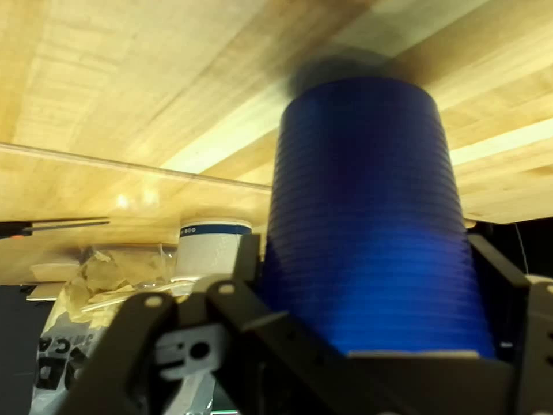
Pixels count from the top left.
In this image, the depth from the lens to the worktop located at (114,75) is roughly 163 millimetres.
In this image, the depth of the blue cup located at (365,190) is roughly 134 millimetres.
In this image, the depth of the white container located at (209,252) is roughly 429 millimetres.
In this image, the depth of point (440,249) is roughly 129 millimetres.
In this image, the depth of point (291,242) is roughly 136 millimetres.
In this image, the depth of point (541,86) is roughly 175 millimetres.
